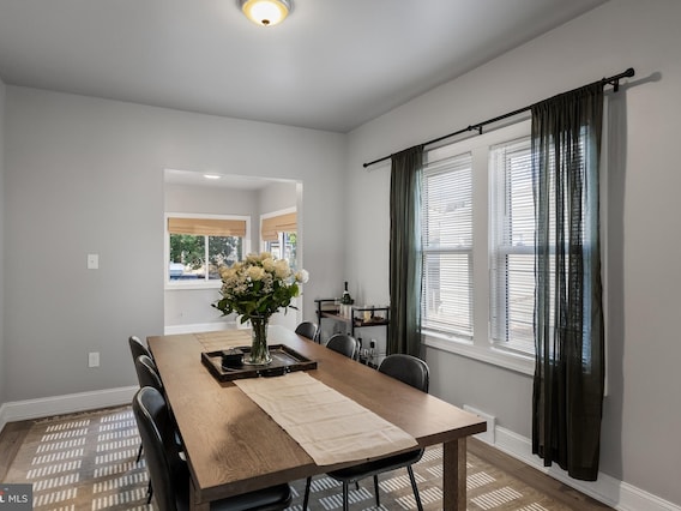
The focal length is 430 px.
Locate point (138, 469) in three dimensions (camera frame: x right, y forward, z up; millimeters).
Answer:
(-1241, 2647, -1313)

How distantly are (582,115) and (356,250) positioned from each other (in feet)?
8.65

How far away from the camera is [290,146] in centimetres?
460

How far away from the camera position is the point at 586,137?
2.36 meters

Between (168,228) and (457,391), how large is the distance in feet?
18.3

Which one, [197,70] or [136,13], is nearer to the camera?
[136,13]

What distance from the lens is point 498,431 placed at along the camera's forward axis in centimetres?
297

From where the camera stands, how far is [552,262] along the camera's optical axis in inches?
100

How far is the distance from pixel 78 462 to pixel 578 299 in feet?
10.4

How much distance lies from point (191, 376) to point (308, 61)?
7.27 feet

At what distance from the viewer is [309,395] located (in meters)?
1.80

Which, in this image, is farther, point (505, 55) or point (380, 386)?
point (505, 55)

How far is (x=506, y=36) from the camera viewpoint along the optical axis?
2.72 metres

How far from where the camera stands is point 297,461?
4.10 ft

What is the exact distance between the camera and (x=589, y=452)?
2316 millimetres

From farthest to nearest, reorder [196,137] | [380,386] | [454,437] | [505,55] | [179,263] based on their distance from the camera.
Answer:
[179,263], [196,137], [505,55], [380,386], [454,437]

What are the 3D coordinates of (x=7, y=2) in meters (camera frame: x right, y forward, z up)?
(-1.80, 2.33, 1.37)

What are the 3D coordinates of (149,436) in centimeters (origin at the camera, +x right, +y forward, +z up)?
(-62, 140, -58)

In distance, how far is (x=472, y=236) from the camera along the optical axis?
10.5ft

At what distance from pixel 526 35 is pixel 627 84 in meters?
0.73

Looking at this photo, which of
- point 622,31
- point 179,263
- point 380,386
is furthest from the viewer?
point 179,263

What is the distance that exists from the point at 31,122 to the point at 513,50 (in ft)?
12.3
